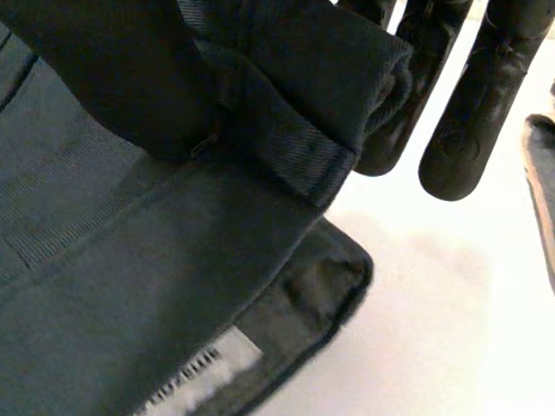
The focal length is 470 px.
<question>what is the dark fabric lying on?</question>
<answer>the dark fabric is lying on a pale, whitish surface.</answer>
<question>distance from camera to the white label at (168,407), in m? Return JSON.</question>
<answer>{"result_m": 0.13}</answer>
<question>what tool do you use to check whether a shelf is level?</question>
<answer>a spirit level</answer>
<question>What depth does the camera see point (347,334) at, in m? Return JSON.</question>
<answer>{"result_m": 0.16}</answer>
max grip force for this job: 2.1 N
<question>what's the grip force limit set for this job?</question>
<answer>2.1 N</answer>
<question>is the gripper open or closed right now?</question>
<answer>it's hard to say for sure, since the black fingers are only partly in view.</answer>
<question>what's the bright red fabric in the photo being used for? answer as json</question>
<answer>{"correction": "the fabric isn't bright red, it's dark, close to black or navy", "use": "can't tell from the photo"}</answer>
